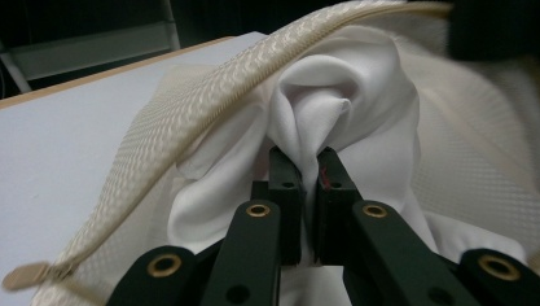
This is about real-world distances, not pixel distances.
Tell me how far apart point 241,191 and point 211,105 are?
3.4cm

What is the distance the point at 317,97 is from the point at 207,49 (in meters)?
0.403

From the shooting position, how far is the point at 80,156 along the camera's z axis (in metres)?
0.250

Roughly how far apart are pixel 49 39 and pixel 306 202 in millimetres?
1648

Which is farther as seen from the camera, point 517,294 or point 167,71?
point 167,71

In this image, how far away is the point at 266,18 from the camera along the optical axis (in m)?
1.240

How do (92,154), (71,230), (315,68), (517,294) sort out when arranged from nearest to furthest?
(517,294) → (315,68) → (71,230) → (92,154)

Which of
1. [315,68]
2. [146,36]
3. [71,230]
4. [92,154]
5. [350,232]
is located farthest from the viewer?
[146,36]

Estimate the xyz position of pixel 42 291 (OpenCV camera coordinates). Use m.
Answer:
(-0.087, 0.053, 0.108)

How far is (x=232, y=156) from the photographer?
0.103 m

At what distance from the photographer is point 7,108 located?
0.313 metres

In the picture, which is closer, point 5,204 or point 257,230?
point 257,230

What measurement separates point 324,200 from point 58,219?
0.206 m

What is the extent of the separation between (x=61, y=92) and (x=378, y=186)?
0.386 m

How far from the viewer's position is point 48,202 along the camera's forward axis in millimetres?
209

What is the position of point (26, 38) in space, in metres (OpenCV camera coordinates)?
(-1.057, -0.498, 1.222)

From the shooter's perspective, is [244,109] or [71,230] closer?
[244,109]

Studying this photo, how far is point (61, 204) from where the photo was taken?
20.8 centimetres

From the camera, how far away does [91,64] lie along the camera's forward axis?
1.400m

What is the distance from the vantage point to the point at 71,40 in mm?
1309

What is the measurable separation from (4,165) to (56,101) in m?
0.110

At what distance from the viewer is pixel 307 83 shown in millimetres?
95

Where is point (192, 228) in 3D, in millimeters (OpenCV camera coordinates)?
(-29, 28, 104)
